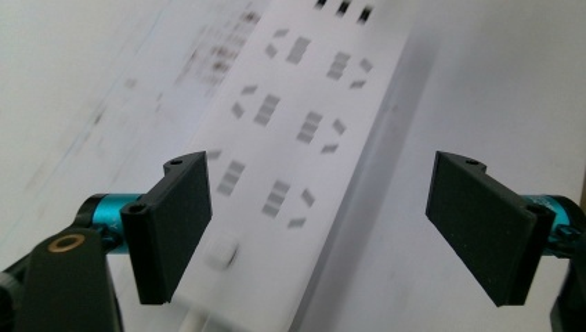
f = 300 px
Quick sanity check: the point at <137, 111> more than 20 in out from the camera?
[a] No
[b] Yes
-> [a]
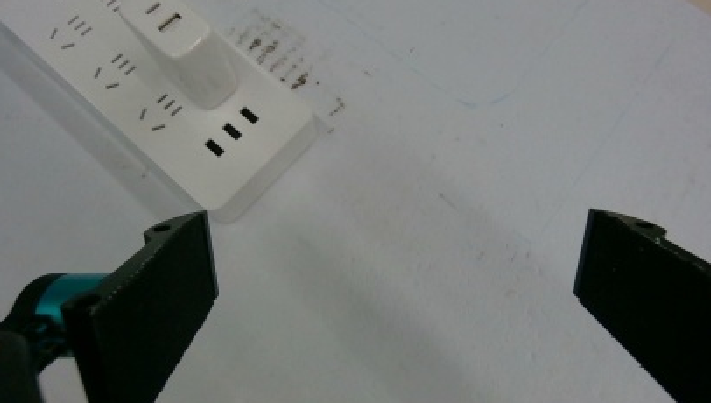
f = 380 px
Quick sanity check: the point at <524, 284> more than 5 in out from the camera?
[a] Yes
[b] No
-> [a]
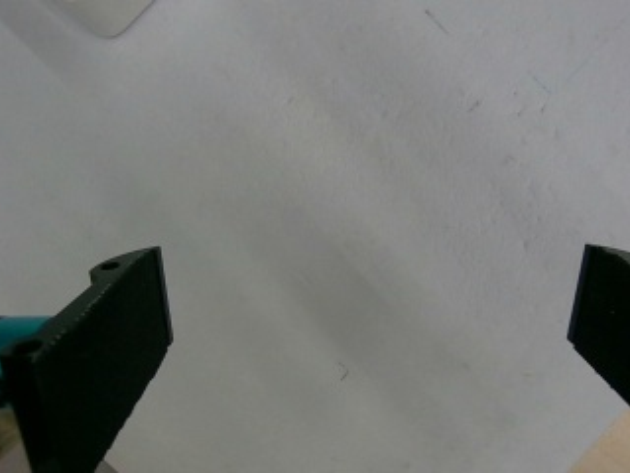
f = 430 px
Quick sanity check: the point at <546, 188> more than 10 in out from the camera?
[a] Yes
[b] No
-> [b]
